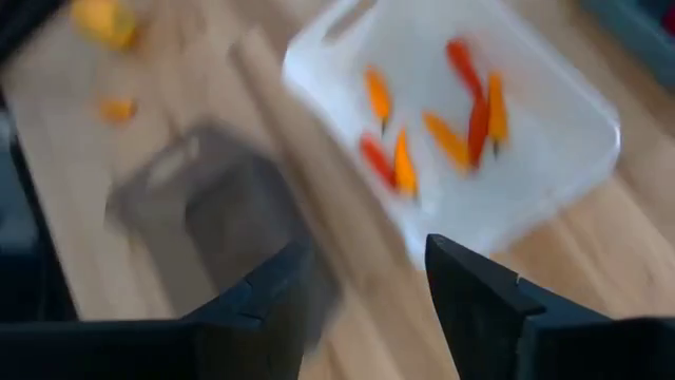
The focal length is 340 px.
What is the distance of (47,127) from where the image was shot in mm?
441

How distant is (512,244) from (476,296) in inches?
8.68

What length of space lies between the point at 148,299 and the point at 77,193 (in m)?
0.168

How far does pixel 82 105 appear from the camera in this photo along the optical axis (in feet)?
1.394

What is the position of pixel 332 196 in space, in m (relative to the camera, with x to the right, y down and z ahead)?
(-0.010, 0.006, 0.316)

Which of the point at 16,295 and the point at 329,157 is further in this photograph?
the point at 16,295

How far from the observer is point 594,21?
10.29 inches

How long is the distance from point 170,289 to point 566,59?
42.7 centimetres

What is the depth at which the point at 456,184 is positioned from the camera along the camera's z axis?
0.913ft

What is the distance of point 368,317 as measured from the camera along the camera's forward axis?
298mm

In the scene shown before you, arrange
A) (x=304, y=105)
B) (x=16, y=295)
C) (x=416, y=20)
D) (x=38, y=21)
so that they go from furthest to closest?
(x=38, y=21)
(x=16, y=295)
(x=304, y=105)
(x=416, y=20)

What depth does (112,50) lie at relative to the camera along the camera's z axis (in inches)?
16.39

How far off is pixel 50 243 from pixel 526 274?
533 mm

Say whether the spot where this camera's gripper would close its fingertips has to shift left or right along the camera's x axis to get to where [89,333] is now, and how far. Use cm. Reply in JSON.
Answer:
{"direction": "left", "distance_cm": 3.6}

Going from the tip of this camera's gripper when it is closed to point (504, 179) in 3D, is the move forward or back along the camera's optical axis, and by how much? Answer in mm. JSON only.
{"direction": "forward", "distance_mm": 158}

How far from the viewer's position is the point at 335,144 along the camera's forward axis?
319mm

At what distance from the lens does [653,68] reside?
0.241m

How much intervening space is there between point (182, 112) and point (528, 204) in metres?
0.353

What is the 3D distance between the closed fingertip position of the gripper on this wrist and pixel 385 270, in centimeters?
19.6

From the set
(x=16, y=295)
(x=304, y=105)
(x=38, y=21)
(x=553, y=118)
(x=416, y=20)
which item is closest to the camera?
(x=553, y=118)

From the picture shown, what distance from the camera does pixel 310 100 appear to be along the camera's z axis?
0.264 meters

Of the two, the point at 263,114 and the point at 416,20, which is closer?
the point at 416,20

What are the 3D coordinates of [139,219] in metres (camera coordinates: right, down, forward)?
(-0.187, 0.026, 0.311)

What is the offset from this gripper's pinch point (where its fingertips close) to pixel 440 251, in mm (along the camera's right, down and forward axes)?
(16, -2, -16)

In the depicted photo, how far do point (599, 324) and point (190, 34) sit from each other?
1.442ft

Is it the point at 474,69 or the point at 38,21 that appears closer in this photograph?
the point at 474,69

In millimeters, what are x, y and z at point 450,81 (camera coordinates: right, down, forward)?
(90, -91, 287)
